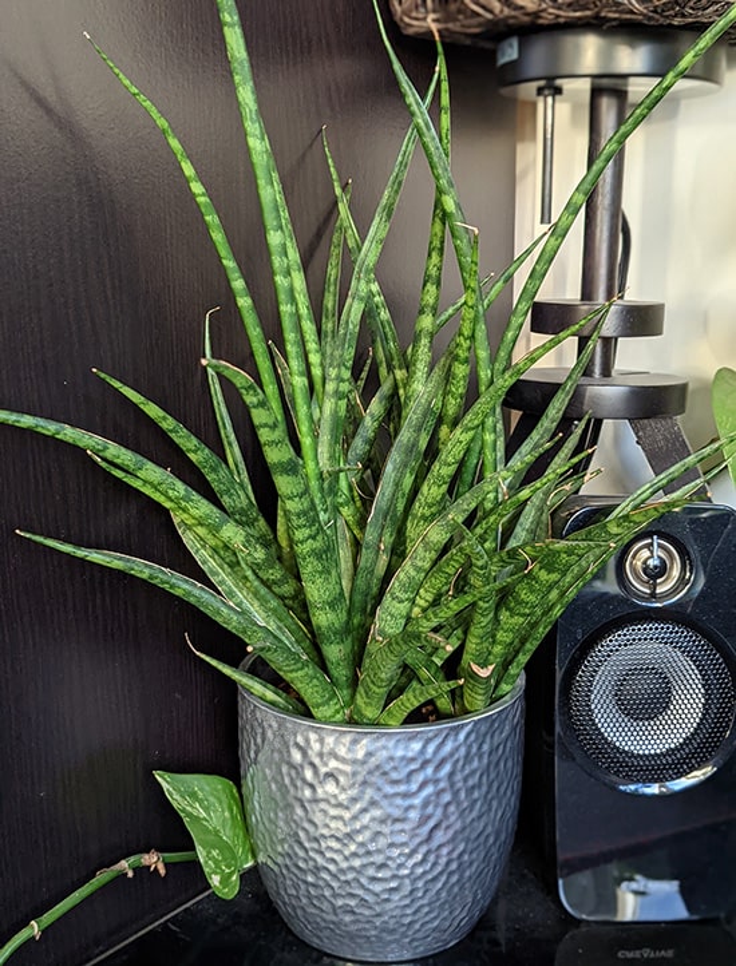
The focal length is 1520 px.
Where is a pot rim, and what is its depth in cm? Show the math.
Position in the image: (386, 729)
Edges: (238, 695), (514, 703)
Apparent size = √((514 - 238)² + (703 - 695)²) = 276 px
True size ≈ 13.6 cm
Distance = focal length × true size / apparent size = 1520 × 13.6 / 276 = 74.9 cm
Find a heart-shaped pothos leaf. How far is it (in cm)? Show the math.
Position in the image: (213, 826)
Edges: (189, 775), (237, 891)
Apparent size = √((237 - 189)² + (891 - 775)²) = 126 px
True size ≈ 6.3 cm
Distance = focal length × true size / apparent size = 1520 × 6.3 / 126 = 76.0 cm
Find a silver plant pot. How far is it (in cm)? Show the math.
Position in the image: (382, 824)
Edges: (250, 827), (515, 822)
Apparent size = √((515 - 250)² + (827 - 822)²) = 265 px
True size ≈ 12.8 cm
Distance = focal length × true size / apparent size = 1520 × 12.8 / 265 = 73.4 cm
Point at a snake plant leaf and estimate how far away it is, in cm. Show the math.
Position in the image: (356, 313)
Edges: (321, 466), (412, 126)
Apparent size = √((412 - 321)² + (466 - 126)²) = 352 px
True size ≈ 16.6 cm
Distance = focal length × true size / apparent size = 1520 × 16.6 / 352 = 71.7 cm
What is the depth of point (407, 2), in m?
0.833
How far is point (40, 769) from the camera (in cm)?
73.9
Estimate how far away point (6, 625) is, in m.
0.715
